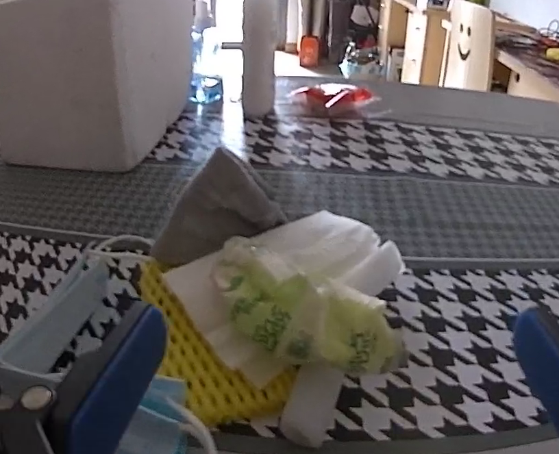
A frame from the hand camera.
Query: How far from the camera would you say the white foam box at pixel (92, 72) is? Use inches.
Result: 11.6
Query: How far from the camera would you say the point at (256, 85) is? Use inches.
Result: 16.9
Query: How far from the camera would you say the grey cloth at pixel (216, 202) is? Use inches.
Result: 9.1
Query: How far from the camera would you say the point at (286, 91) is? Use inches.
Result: 20.7
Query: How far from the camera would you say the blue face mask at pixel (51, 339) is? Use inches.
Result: 7.0
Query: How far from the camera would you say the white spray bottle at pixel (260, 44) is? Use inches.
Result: 16.0
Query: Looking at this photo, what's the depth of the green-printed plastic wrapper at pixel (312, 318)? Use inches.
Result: 6.3
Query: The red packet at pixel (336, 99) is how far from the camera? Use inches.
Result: 17.2
